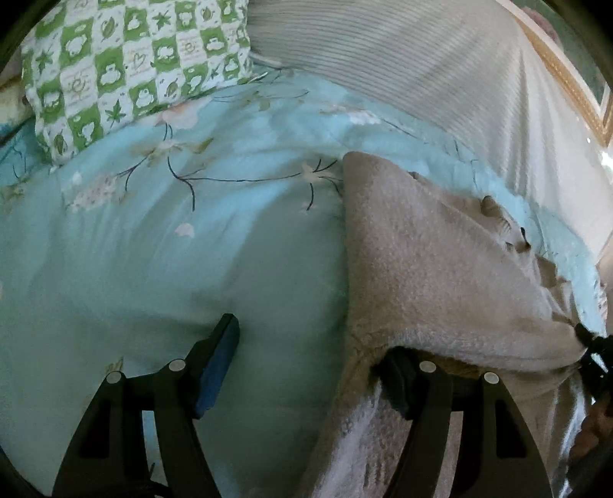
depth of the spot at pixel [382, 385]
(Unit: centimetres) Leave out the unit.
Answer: 8.5
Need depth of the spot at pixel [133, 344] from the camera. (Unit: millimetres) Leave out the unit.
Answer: 89
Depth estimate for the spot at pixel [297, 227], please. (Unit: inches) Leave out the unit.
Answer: 6.1
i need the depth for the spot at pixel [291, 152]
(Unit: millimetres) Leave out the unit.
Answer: 203
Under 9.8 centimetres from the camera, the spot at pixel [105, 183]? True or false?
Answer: False
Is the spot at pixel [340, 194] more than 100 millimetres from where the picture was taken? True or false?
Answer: True
